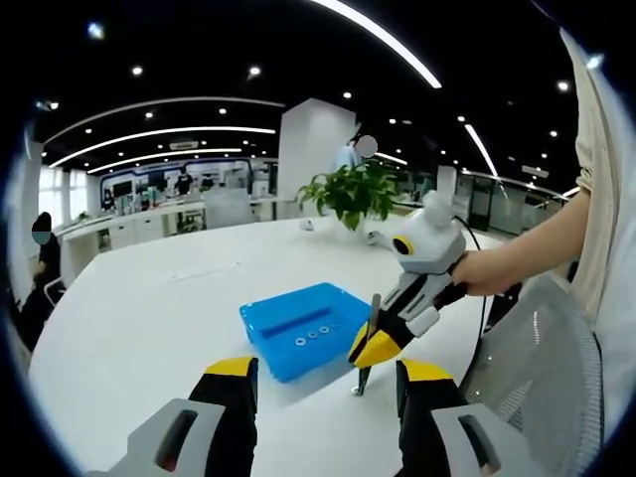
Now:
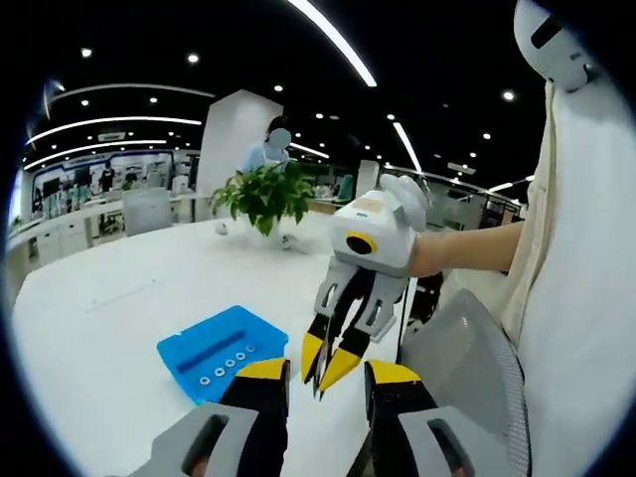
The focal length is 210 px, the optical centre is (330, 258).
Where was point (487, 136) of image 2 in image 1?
[554, 133]
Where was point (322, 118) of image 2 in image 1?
[395, 123]
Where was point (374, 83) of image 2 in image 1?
[439, 85]
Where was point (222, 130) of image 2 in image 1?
[297, 137]
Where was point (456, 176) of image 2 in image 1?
[531, 180]
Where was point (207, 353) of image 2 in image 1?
[289, 324]
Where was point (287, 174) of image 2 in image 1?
[370, 173]
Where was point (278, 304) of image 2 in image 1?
[365, 289]
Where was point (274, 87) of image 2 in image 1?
[343, 95]
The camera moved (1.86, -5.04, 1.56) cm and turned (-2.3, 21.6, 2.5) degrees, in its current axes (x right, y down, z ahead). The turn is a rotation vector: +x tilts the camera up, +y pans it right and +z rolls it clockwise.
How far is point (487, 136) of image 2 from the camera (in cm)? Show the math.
Same point in image 1: (554, 133)
Lens distortion: too large to triangulate
Estimated depth ≈ 242.7 cm
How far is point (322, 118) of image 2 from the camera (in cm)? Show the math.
Same point in image 1: (395, 123)
Lens distortion: too large to triangulate
Estimated depth ≈ 354.0 cm
